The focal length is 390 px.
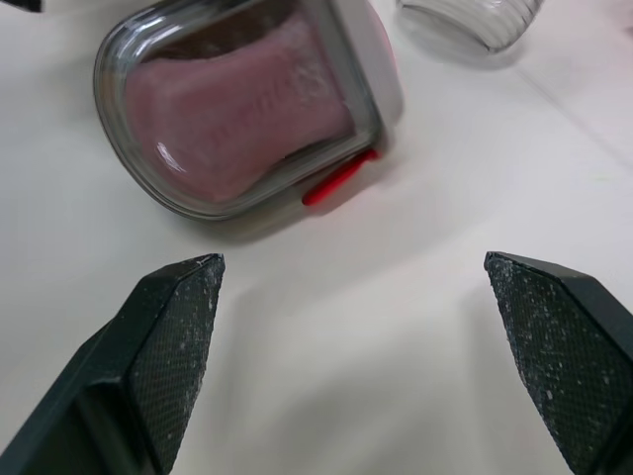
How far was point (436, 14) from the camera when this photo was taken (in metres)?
0.200

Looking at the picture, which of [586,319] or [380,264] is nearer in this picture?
[586,319]

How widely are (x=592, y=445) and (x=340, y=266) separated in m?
0.081

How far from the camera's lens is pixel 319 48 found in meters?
0.113

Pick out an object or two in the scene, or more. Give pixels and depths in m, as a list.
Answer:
- red latch [340,178]: 0.141 m

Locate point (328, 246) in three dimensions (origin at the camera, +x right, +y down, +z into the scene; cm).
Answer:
(0.4, 0.3, 13.4)

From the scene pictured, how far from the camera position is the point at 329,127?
123 millimetres

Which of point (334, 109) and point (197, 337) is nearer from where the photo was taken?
point (197, 337)

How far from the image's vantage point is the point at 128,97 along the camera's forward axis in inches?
4.23

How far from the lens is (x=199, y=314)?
0.084 m

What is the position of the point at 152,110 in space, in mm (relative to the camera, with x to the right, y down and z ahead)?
(-46, -36, 107)

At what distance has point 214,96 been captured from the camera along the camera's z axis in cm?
10.8

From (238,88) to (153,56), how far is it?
0.025 m

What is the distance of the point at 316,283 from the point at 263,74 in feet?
0.214

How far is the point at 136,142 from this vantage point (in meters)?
0.110

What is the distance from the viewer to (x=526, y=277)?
0.083m

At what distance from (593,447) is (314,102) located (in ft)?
0.344
